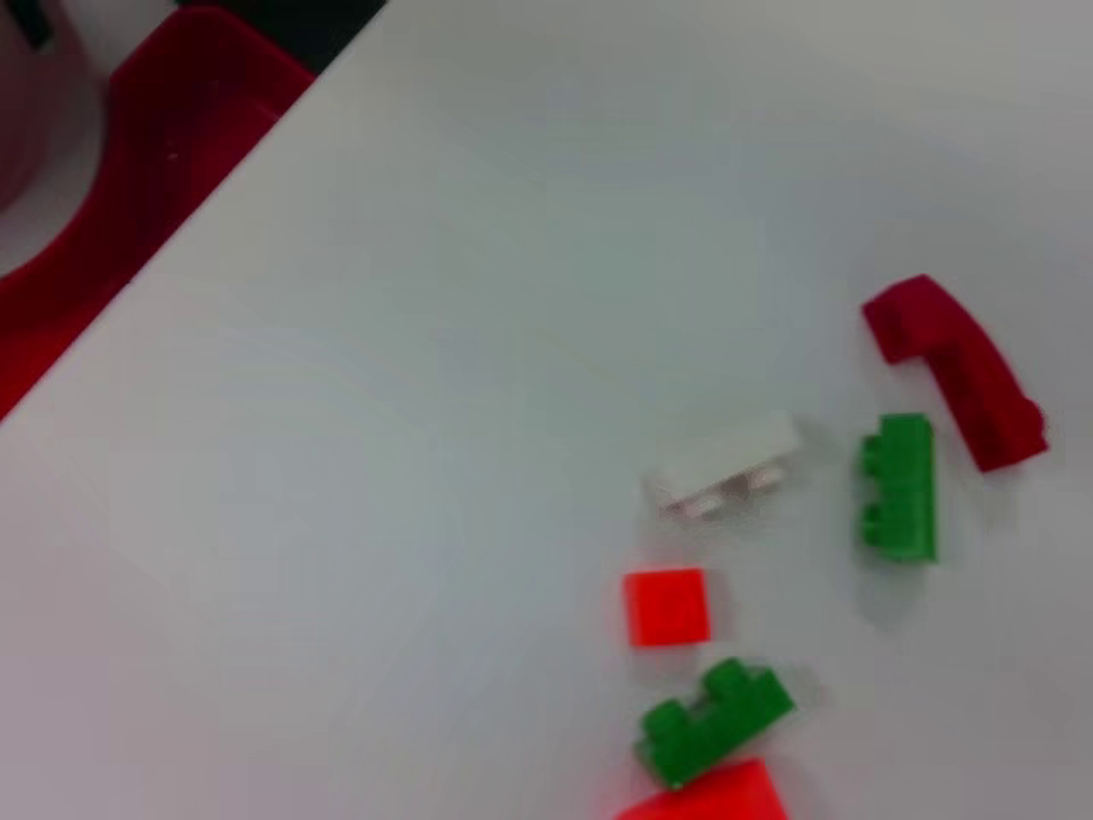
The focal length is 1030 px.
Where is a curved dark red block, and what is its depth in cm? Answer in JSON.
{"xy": [916, 320], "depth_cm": 23.4}
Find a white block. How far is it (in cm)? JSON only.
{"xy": [689, 482], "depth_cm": 22.0}
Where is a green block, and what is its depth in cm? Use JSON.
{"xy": [685, 742], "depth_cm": 20.9}
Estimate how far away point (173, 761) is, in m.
0.209
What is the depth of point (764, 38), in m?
0.261
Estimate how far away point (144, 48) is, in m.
0.668
